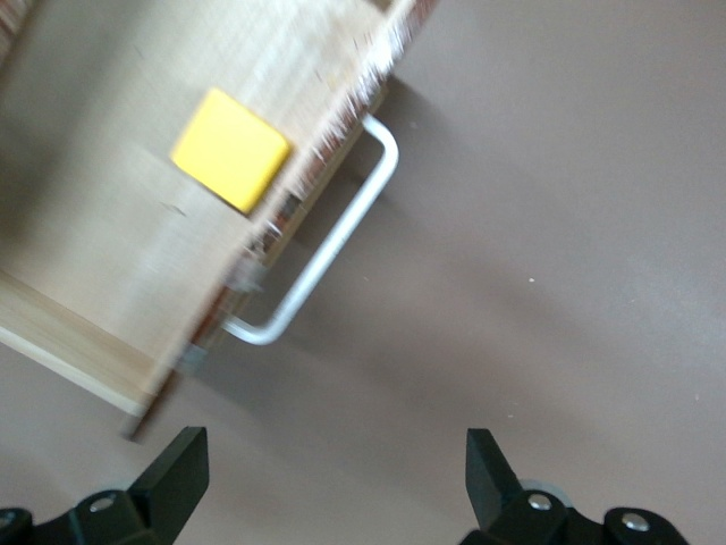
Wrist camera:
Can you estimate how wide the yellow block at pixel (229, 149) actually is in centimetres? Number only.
5.6
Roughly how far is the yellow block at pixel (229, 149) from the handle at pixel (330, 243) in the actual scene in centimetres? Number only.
8.3
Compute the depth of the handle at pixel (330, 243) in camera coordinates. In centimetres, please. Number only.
28.6
